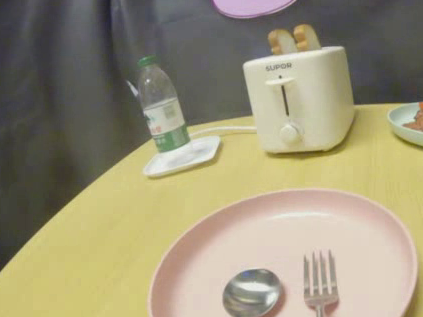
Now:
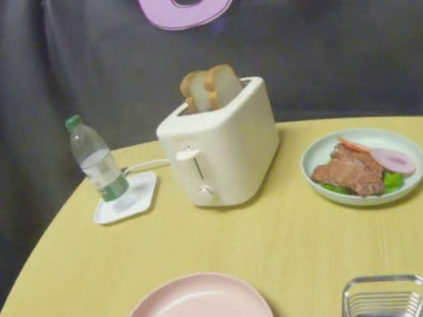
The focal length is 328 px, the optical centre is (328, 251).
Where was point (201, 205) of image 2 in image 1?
[277, 151]
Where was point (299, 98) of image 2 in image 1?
[366, 88]
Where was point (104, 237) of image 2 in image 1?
[153, 186]
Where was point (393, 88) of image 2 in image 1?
out of view
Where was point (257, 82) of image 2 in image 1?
[340, 47]
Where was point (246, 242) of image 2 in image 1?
[337, 180]
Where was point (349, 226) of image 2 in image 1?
out of view
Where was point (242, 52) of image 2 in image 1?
hidden
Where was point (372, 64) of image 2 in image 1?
out of view
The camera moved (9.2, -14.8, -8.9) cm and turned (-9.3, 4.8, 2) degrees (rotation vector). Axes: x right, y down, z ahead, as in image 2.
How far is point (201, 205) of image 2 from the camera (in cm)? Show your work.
Same point in image 1: (277, 151)
Lens distortion: too large to triangulate
Depth: about 50.8 cm
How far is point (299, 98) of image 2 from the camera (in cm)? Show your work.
Same point in image 1: (366, 88)
Lens distortion: too large to triangulate
Depth: about 71.4 cm
